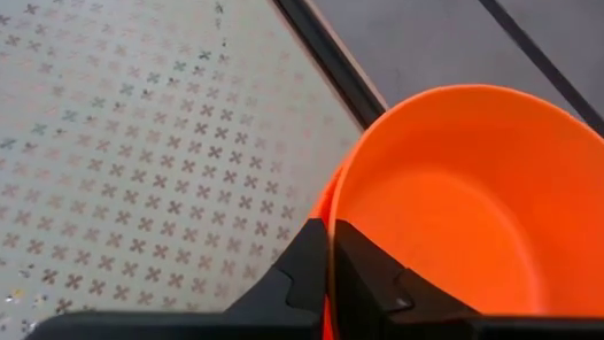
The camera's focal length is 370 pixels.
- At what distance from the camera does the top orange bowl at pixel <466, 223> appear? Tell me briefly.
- 6.3 inches from the camera.
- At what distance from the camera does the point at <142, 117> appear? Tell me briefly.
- 13.2 inches from the camera.
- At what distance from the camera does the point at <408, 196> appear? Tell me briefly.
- 6.2 inches from the camera.
